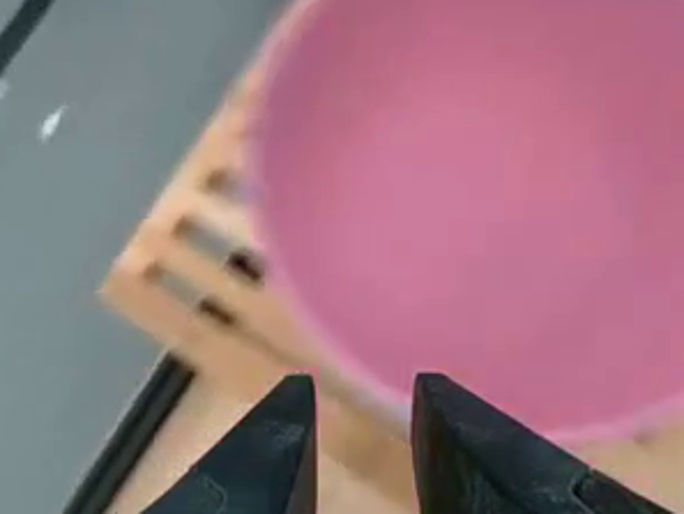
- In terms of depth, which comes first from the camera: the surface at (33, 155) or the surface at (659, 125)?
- The surface at (659, 125)
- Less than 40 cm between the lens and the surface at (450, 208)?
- Yes
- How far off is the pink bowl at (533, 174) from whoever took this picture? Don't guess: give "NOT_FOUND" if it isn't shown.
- 24.1 cm
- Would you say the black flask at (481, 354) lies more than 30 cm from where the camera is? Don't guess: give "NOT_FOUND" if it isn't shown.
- NOT_FOUND
